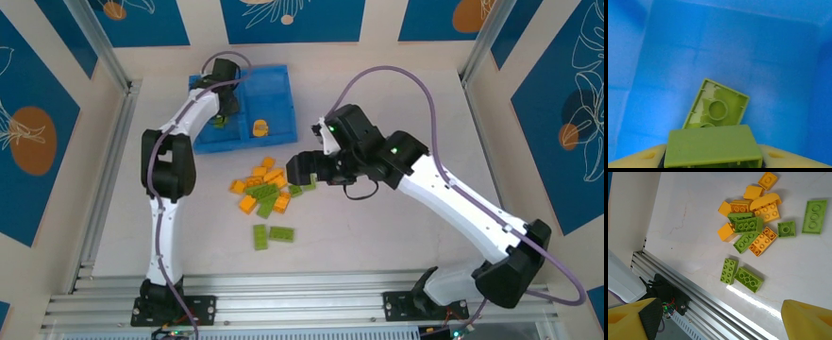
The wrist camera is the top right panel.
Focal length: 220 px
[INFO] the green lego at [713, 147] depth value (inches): 3.0
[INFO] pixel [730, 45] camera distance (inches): 6.0
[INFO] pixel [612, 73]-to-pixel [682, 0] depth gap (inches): 1.0
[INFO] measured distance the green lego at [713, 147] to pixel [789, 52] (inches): 3.9
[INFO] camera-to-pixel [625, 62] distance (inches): 5.5
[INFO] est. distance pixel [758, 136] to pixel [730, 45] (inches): 2.6
